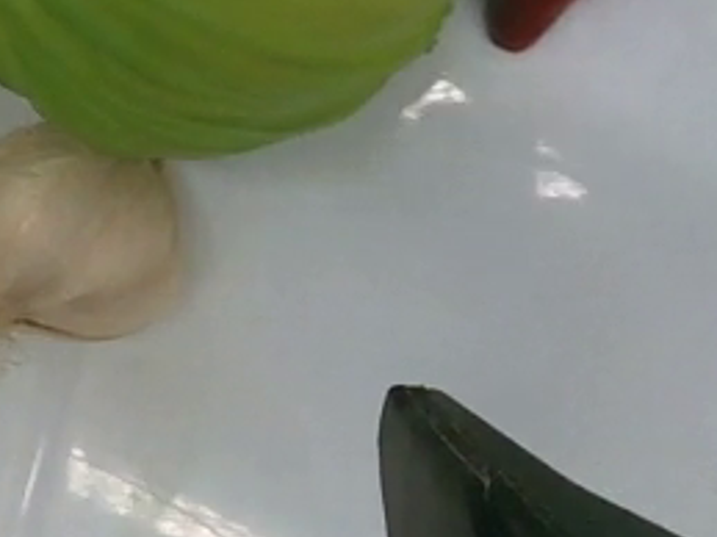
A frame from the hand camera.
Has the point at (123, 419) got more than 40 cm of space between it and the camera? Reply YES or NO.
NO
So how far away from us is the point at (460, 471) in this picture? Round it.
12 cm
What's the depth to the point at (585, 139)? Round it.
24 cm
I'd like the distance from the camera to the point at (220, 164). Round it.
25 cm
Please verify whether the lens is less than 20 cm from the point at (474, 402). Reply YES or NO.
NO
